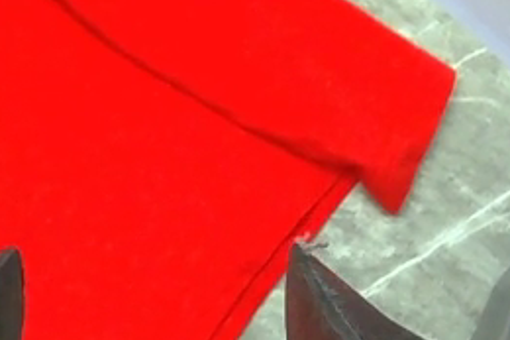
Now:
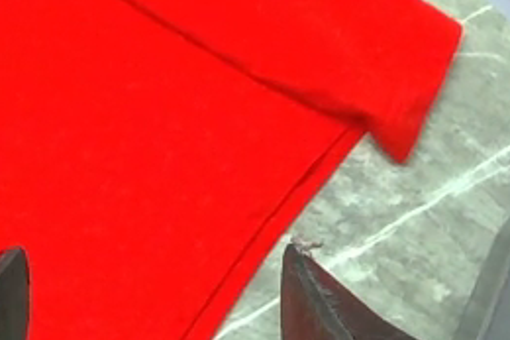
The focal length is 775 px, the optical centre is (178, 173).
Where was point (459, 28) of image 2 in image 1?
[453, 72]
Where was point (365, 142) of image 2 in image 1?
[357, 192]
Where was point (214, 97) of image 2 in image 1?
[202, 147]
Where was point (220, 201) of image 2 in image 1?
[208, 256]
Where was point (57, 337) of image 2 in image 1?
out of view
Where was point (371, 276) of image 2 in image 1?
hidden
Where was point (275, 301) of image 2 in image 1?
out of view
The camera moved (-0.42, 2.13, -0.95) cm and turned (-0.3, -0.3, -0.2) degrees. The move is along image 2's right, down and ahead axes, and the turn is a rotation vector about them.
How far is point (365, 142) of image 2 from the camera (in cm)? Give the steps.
Same point in image 1: (357, 192)
Lens distortion: small
With the camera's turn undone = (357, 192) rotated by (0.3, 0.3, 0.2) degrees = (361, 189)
Parallax in y = 189 - 142 = 47 px
Pixels from centre = 189 - 173 = 16 px
Depth = (focal length * move down - pixels from centre * move ahead) / parallax = (775 * 2.13 - 16 * (-0.95)) / 47 = (1650.75 - (-15.2)) / 47 = 1665.95 / 47 = 35.4 cm
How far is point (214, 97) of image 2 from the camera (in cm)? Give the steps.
Same point in image 1: (202, 147)
Lens distortion: small
With the camera's turn undone = (202, 147) rotated by (0.3, 0.3, 0.2) degrees = (206, 143)
Parallax in y = 143 - 97 = 46 px
Pixels from centre = 143 - 173 = -30 px
Depth = (focal length * move down - pixels from centre * move ahead) / parallax = (775 * 2.13 - (-30) * (-0.95)) / 46 = (1650.75 - 28.5) / 46 = 1622.25 / 46 = 35.3 cm
